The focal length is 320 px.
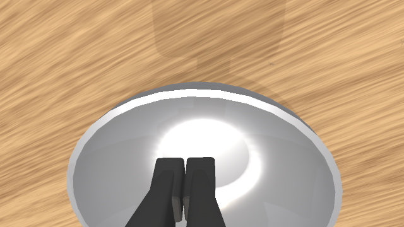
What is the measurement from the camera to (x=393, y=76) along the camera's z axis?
0.492 ft

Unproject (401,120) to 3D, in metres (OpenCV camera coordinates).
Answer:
(0.102, 0.004, 0.162)

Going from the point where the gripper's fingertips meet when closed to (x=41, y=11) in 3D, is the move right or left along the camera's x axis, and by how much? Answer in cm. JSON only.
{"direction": "left", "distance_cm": 6.7}

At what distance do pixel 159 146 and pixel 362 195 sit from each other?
126 millimetres

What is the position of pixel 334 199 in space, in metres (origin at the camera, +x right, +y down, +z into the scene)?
(0.058, 0.038, 0.140)

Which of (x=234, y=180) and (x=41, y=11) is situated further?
(x=234, y=180)

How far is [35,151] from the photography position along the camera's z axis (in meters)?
0.189

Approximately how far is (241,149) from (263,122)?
23 millimetres

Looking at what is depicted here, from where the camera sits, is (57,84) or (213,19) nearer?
(213,19)

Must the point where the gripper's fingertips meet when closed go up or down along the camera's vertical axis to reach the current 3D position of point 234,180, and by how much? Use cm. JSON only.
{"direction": "down", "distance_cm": 2.2}

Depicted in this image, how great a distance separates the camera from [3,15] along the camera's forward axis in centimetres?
14.6

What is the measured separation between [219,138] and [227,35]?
5.6cm

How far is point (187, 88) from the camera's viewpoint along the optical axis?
0.378ft

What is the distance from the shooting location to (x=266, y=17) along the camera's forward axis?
0.455 feet

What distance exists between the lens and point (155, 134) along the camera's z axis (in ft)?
0.563

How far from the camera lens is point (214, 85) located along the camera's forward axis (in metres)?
0.120

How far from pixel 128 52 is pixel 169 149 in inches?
2.28

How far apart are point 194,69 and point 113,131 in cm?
4.9

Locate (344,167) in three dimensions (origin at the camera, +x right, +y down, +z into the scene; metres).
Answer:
(0.081, 0.031, 0.181)

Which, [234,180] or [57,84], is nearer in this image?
[57,84]

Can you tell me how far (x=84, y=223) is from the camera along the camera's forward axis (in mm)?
159

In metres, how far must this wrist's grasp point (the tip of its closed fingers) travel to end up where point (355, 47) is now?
0.098

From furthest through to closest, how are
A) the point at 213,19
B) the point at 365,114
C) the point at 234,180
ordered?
1. the point at 234,180
2. the point at 365,114
3. the point at 213,19

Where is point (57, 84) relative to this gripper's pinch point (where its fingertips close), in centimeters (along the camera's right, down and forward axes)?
(-6.9, -3.2, 6.3)

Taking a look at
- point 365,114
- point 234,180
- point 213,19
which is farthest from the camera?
point 234,180

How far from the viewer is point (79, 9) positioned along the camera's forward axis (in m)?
0.142

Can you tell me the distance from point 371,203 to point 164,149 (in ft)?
0.429
